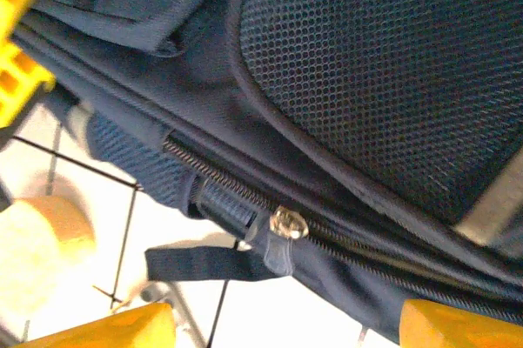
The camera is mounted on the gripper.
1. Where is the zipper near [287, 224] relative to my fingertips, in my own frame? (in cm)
Relative to the gripper's fingertips, the zipper near [287, 224] is positioned 0.1cm to the right, 0.7cm up and 3.9cm forward.
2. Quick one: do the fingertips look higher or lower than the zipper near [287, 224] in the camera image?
In the camera image, the fingertips appear lower than the zipper near [287, 224].
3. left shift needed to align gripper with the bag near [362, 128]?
no
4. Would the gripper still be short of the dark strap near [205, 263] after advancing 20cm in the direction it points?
no
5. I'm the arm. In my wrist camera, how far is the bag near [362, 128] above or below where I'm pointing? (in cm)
For the arm to point straight at the bag near [362, 128], its up/down shift in the gripper's own frame is 4.2cm up.
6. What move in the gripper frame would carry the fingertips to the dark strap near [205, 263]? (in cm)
In the gripper's frame, the offset from the fingertips to the dark strap near [205, 263] is 5.5cm to the left, 8.4cm down and 13.2cm forward.
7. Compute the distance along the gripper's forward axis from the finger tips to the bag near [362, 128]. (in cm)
Measured along the approach axis, the fingertips are short of the bag near [362, 128] by 4.0cm.
